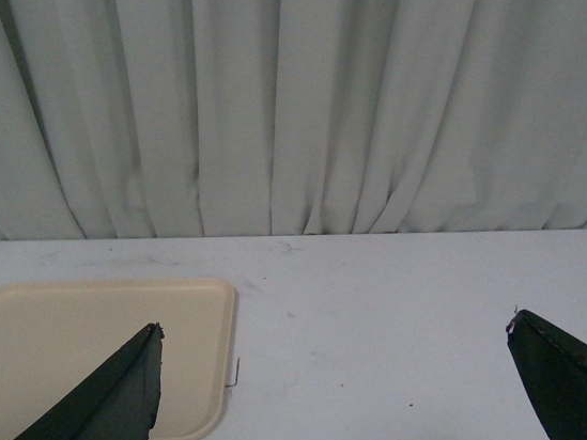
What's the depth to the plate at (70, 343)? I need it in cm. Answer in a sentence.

Seen from the camera, the plate at (70, 343) lies at a depth of 45.7 cm.

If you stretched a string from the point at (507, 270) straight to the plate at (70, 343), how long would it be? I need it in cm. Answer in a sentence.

The segment joining the point at (507, 270) and the plate at (70, 343) has a length of 56.1 cm.

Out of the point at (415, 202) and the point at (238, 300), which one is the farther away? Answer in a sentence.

Of the two, the point at (415, 202) and the point at (238, 300), the farther is the point at (415, 202).

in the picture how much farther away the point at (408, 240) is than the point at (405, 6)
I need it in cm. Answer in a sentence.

Along the optical axis, the point at (408, 240) is offset behind the point at (405, 6) by 19.3 cm.

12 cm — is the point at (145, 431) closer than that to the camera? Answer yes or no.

yes

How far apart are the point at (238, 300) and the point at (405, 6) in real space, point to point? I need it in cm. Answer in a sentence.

The direct distance between the point at (238, 300) and the point at (405, 6) works out to 38.5 cm.

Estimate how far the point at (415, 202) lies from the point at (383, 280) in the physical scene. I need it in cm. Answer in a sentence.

As the crow flies, the point at (383, 280) to the point at (415, 202) is 13.5 cm.

